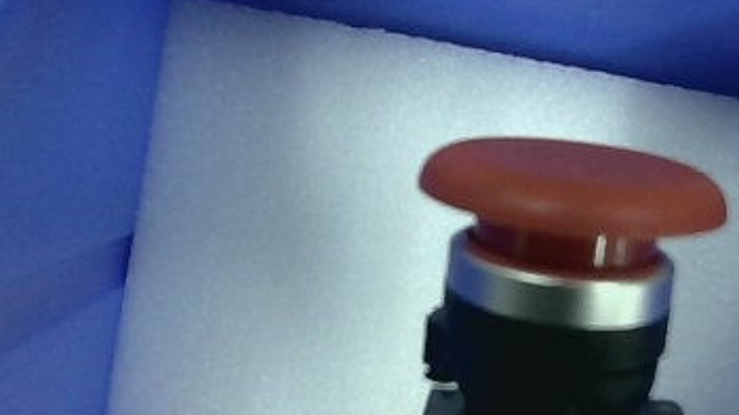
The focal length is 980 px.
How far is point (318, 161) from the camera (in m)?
0.212
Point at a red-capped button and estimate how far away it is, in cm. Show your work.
Position in the image: (552, 203)
Endpoints: (429, 193), (725, 217)
Apparent size = sqrt((725 - 429)**2 + (217 - 193)**2) = 297 px
Real size ~ 4.1 cm
Depth = focal length * real size / apparent size = 980 * 4.1 / 297 = 13.5 cm
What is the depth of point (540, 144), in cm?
14.6
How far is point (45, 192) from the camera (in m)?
0.158
